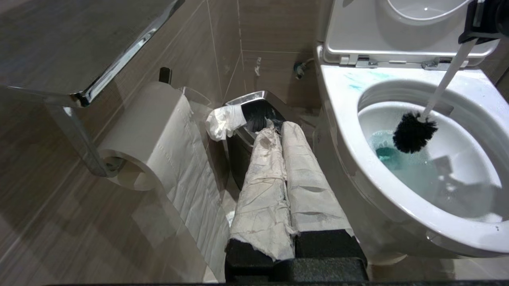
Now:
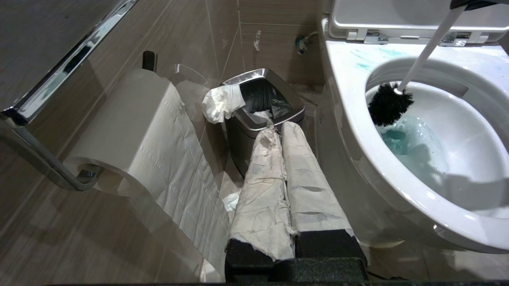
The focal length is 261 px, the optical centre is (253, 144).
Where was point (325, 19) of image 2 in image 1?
[320, 46]
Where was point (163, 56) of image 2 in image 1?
[174, 75]
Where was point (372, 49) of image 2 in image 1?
[363, 72]
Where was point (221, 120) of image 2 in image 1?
[223, 137]
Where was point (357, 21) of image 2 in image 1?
[349, 47]
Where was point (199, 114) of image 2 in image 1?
[203, 131]
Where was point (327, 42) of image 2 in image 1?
[322, 66]
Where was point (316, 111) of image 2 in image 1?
[314, 133]
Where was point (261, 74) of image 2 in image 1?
[262, 96]
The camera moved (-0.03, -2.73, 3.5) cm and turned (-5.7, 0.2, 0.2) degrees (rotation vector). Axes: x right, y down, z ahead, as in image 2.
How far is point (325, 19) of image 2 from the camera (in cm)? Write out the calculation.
Same point in image 1: (320, 46)
Lens distortion: small
Corrected for the turn = (320, 46) rotated by (5.7, -0.2, -0.2) degrees = (322, 15)
Disparity in y = 15 - 19 = -4 px, too small to triangulate
Depth by eye: about 64.5 cm
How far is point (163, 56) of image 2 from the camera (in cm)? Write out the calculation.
Same point in image 1: (174, 75)
Lens distortion: small
Corrected for the turn = (174, 75) rotated by (5.7, -0.2, -0.2) degrees = (170, 47)
Disparity in y = 47 - 56 = -9 px, too small to triangulate
Depth by eye: about 42.9 cm
